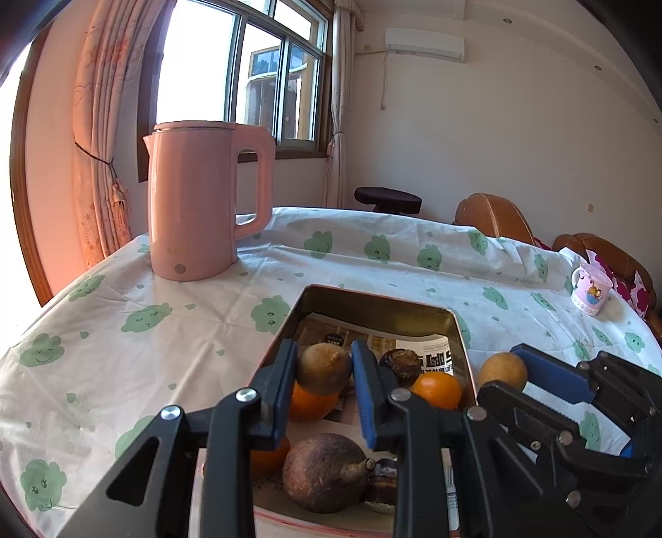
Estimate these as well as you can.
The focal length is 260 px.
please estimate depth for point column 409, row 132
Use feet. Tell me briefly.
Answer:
Point column 409, row 132 appears at a camera distance of 6.7 ft.
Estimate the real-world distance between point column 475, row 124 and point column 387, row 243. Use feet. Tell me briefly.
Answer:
Measured point to point, point column 475, row 124 and point column 387, row 243 are 7.7 ft apart.
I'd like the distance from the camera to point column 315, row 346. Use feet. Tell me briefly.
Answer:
The distance between the lens and point column 315, row 346 is 0.4 ft.
